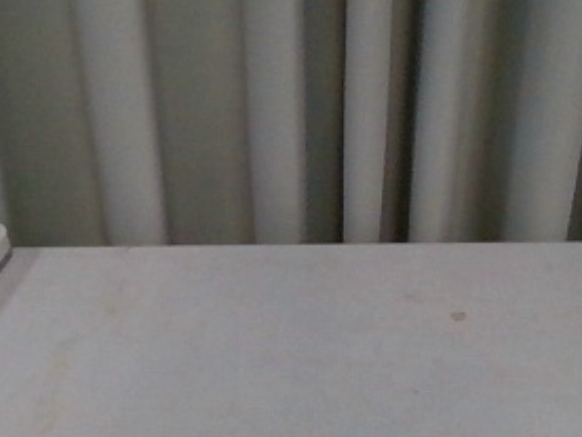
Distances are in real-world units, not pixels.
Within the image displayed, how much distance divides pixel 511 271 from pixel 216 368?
8.17 inches

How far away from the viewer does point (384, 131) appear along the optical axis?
1.829ft

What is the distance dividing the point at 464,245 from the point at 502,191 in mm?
51

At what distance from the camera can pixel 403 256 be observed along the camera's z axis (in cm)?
54.9

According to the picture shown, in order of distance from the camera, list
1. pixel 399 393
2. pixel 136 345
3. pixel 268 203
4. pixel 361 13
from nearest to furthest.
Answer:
pixel 399 393 < pixel 136 345 < pixel 361 13 < pixel 268 203

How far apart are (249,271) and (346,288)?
6.4cm

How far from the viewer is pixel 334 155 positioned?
23.21 inches

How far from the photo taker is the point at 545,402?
407mm

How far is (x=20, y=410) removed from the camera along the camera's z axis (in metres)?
0.399

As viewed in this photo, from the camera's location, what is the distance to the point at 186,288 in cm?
51.0

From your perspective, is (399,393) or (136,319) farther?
(136,319)

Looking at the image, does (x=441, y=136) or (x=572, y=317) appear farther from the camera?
(x=441, y=136)

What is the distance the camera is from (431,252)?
55.5cm

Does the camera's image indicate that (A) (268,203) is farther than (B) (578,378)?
Yes

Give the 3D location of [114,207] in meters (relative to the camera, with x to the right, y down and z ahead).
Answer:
(-0.124, -0.006, 0.598)

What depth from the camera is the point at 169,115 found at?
1.909ft

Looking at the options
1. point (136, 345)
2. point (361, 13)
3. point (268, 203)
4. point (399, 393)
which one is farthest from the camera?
point (268, 203)

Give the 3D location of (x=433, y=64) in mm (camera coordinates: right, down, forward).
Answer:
(88, -93, 535)

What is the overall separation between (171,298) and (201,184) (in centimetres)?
12.7

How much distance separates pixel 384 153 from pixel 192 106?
0.133 metres

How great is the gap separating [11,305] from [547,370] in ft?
1.004

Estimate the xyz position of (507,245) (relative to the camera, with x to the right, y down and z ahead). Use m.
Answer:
(0.144, 0.019, 0.565)

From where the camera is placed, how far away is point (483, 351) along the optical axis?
0.449m
